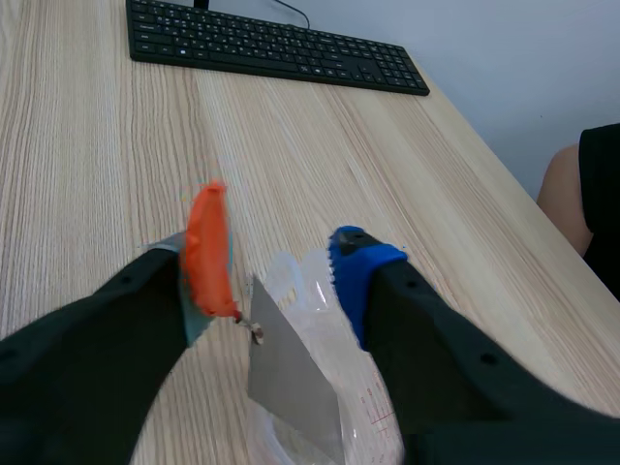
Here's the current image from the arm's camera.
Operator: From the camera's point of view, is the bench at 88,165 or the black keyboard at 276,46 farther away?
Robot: the black keyboard
